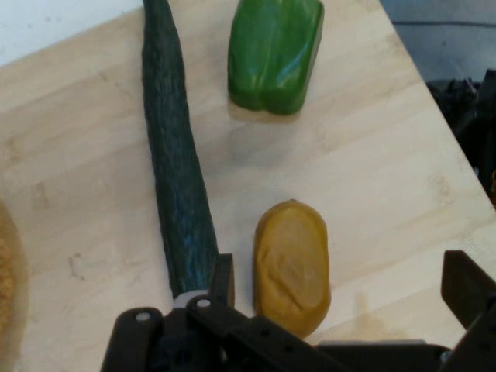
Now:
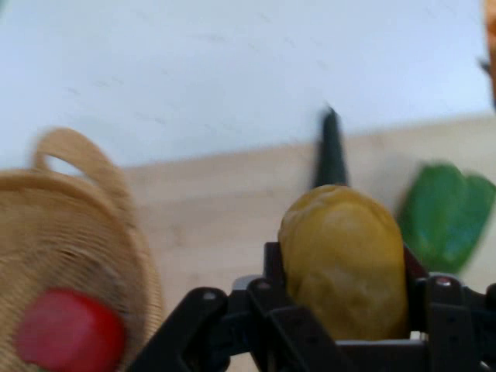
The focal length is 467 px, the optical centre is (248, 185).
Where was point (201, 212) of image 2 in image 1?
[33, 118]
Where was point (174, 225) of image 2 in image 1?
[6, 140]
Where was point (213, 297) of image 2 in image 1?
on the gripper
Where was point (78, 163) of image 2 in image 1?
out of view
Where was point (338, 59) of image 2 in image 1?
out of view
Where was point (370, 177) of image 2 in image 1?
[207, 31]
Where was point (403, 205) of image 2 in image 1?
[229, 46]
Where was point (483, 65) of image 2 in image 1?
out of view
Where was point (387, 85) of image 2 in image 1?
out of view
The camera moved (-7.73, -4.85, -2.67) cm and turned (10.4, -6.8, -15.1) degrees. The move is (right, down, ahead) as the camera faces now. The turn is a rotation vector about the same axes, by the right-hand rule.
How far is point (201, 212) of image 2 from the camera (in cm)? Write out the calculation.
Match in image 1: (33, 118)
Lens distortion: small
With the camera's turn undone = (33, 118) rotated by (-10.4, 6.8, 15.1) degrees = (112, 160)
Disparity in x = 112 - 201 = -89 px
Pixels from centre = 112 - 248 = -136 px
Depth = (focal length * move right - pixels from centre * move ahead) / disparity = (467 * (-7.73) - (-136) * (-2.67)) / (-89) = (-3609.91 - 363.12) / (-89) = -3973.03 / (-89) = 44.6 cm
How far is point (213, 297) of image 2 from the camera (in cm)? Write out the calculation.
Match in image 1: it moves with the camera, so can't triangulate
Depth by eye ≈ 13.1 cm
